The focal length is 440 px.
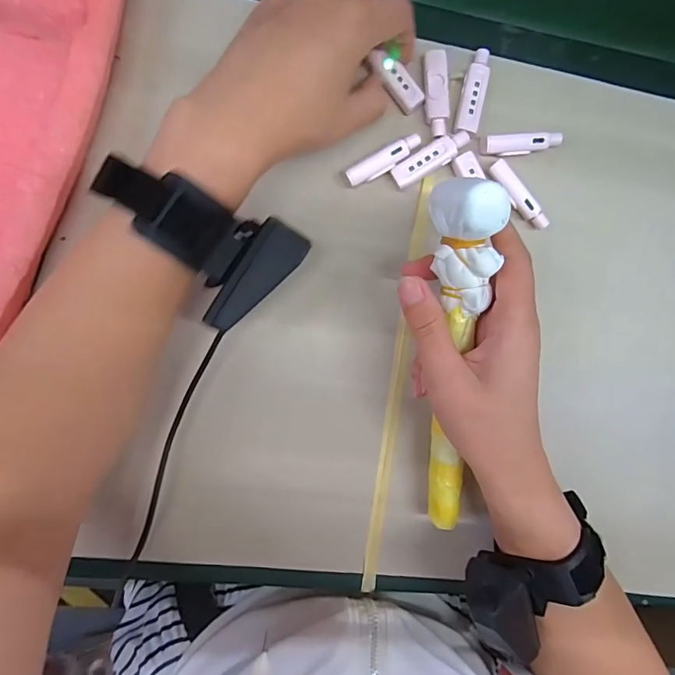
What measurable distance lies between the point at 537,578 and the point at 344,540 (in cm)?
12.4

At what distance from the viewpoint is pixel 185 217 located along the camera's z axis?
0.214m

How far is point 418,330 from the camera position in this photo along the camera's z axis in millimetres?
236

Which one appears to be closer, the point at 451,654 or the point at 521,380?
the point at 521,380

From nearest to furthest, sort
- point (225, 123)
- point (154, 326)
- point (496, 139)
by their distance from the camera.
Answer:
point (225, 123)
point (154, 326)
point (496, 139)

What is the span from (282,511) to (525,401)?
0.178 m

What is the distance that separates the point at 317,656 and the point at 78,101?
355 mm

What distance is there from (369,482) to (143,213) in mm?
218

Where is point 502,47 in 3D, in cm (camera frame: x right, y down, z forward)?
(11.8, -20.8, 29.8)

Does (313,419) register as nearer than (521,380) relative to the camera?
No

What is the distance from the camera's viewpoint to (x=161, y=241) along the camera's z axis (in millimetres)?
215

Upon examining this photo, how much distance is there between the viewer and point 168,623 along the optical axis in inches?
14.65

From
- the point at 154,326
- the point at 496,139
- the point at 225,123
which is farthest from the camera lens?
the point at 496,139

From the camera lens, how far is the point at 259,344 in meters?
0.305

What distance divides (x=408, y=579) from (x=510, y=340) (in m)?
0.189

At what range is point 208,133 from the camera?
0.210 m

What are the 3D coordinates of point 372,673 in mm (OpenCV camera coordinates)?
(23, 203, 281)

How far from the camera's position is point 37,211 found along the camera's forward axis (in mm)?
260

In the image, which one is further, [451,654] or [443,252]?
[451,654]

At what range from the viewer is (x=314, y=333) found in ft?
1.011

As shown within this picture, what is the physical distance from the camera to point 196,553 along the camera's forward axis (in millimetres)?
298

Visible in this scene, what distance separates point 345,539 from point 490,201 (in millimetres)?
239

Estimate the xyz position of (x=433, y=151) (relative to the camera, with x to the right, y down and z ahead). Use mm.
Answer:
(65, -125, 286)
